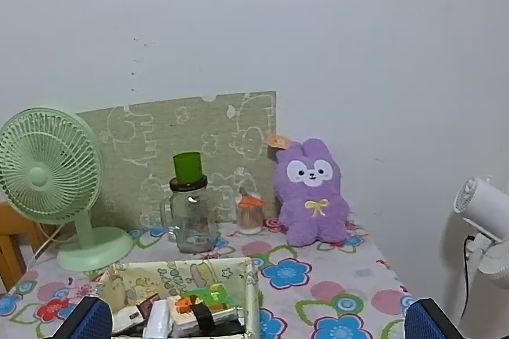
Cropping steadily from the right border, which object starts losing pixels first: the purple plush bunny or the green desk fan?
Answer: the purple plush bunny
If a laser pointer's dot moved from the purple plush bunny to the green desk fan on a screen displaying this picture, would it travel left or right?
Answer: left
